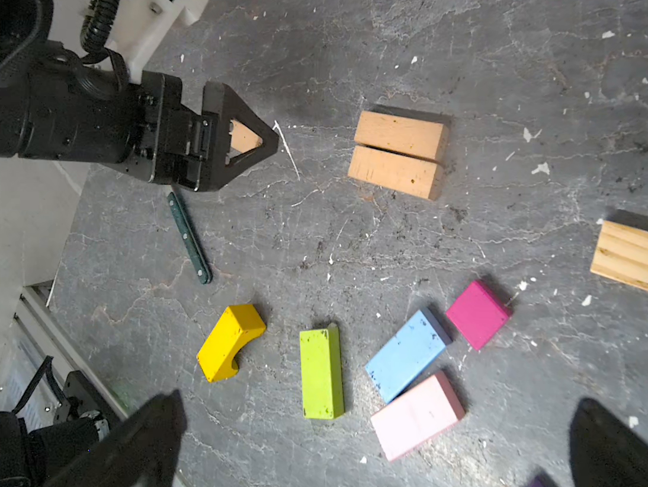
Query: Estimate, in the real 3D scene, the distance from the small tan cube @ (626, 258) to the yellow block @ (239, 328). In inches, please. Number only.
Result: 11.5
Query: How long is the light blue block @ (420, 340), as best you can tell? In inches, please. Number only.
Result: 2.5
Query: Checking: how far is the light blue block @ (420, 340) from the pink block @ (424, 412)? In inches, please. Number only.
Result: 1.6
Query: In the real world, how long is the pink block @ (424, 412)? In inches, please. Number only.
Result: 2.5
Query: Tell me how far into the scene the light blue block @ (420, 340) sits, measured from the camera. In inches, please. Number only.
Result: 10.6
